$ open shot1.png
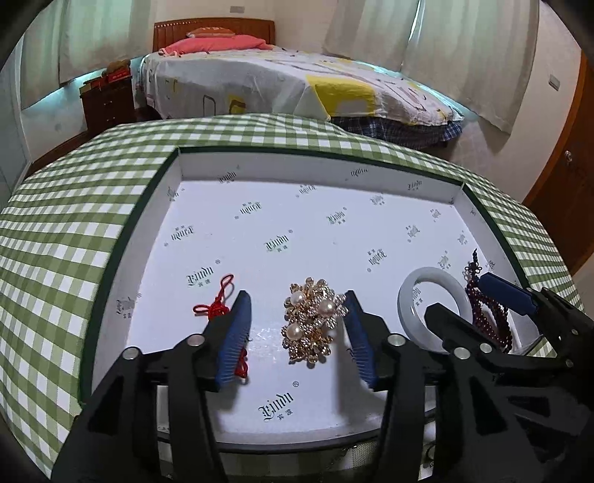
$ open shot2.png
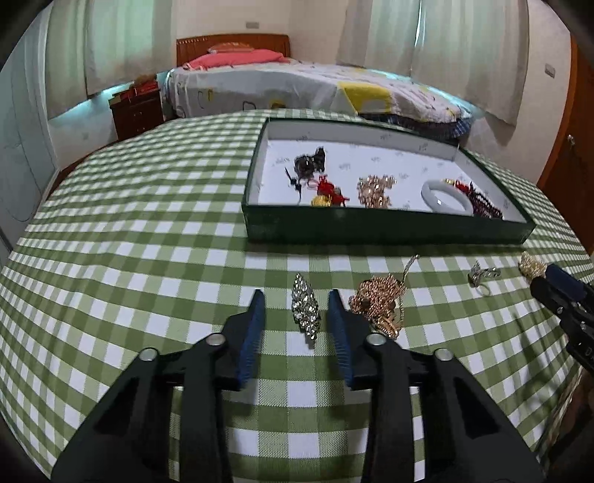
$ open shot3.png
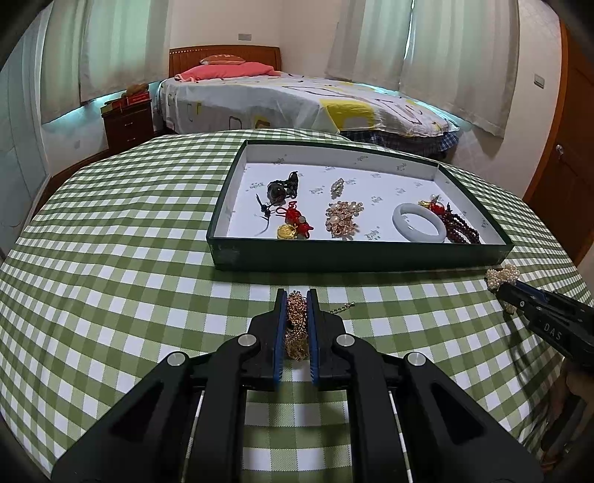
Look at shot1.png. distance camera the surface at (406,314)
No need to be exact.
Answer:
13 cm
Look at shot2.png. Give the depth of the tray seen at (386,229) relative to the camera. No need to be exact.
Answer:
16 cm
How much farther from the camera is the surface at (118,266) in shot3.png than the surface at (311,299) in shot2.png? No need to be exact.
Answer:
3 cm
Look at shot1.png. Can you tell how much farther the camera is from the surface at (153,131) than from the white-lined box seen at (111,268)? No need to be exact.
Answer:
17 cm
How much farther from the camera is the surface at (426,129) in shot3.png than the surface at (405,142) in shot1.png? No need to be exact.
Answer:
19 cm
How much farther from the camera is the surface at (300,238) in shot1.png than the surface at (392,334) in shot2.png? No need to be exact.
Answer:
5 cm
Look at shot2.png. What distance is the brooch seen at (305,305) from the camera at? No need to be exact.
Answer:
13 cm
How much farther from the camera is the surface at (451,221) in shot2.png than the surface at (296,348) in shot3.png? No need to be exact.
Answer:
4 cm
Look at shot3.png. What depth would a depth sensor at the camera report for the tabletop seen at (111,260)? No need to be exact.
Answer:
16 cm
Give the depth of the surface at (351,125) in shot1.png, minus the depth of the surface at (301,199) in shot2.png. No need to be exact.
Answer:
27 cm
